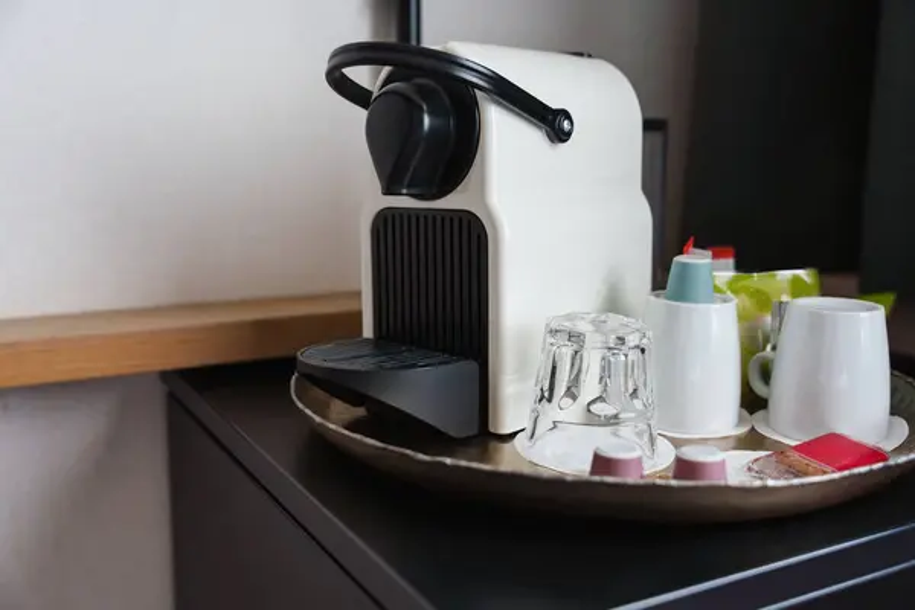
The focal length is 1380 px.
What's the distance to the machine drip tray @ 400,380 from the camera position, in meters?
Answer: 0.786 meters.
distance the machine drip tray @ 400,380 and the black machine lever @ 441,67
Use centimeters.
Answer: 17.8 centimeters.
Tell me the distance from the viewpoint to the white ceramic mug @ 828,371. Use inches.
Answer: 31.5 inches.
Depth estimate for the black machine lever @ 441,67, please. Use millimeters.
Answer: 774 millimeters.
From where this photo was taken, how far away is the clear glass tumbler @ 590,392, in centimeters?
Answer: 82.0 centimeters.
